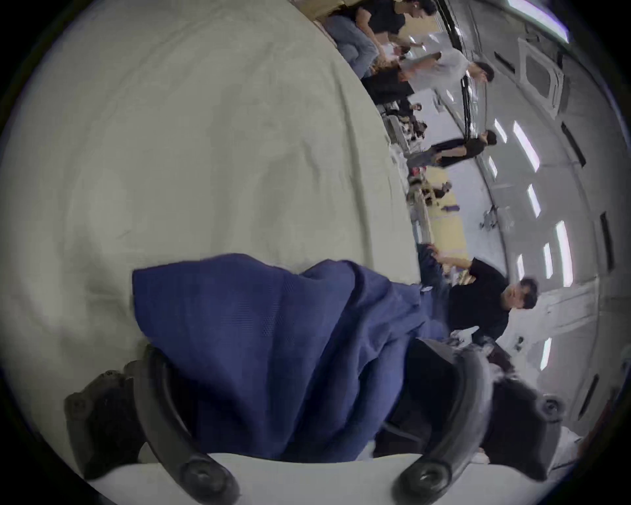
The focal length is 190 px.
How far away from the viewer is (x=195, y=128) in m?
0.090

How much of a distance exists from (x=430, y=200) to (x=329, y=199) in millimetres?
3941

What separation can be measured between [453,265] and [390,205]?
0.954m

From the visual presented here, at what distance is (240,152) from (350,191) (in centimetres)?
18.1

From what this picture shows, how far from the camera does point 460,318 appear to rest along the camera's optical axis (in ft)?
3.068

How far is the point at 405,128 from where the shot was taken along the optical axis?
3.334m

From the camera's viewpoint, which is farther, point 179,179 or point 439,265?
point 439,265

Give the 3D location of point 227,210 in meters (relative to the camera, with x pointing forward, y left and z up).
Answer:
(0.110, 0.057, 0.028)

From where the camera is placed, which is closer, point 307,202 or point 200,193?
point 200,193

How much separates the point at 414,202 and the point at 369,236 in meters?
3.039

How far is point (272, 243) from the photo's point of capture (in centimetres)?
13.8

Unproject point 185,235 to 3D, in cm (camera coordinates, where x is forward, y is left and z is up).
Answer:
(8.7, 7.2, 1.0)

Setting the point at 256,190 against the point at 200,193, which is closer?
the point at 200,193

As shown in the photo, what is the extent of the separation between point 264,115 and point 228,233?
0.123 m

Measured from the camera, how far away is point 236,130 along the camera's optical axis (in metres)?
0.117

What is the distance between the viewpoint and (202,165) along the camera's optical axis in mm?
97

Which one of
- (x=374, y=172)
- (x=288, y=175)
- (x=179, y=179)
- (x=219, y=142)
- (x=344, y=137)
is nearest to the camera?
(x=179, y=179)

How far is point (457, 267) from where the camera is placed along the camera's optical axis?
1038 millimetres

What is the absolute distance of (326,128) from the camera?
0.783ft

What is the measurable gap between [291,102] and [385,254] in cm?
31.7

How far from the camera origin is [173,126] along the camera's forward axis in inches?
3.03

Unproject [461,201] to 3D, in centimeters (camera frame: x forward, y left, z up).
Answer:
(452.4, -457.0, 161.9)

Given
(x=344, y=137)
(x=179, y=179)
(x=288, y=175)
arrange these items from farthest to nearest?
(x=344, y=137) → (x=288, y=175) → (x=179, y=179)
